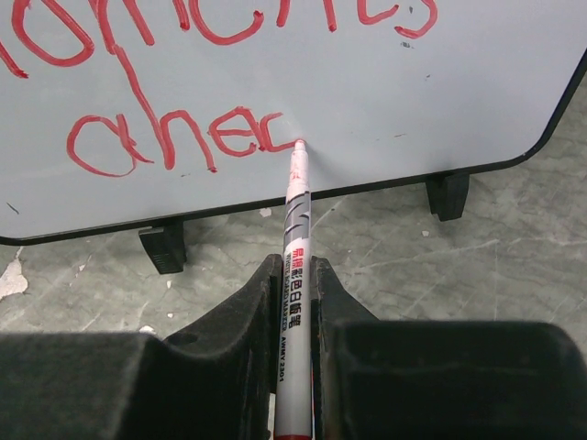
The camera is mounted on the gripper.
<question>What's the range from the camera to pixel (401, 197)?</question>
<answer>24.0 cm.</answer>
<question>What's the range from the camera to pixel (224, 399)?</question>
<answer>5.9 cm.</answer>
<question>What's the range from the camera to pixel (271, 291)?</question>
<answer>11.8 cm.</answer>
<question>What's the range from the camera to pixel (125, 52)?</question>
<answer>14.3 cm.</answer>
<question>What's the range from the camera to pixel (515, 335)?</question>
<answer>3.4 cm.</answer>
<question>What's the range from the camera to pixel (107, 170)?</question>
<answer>18.0 cm.</answer>
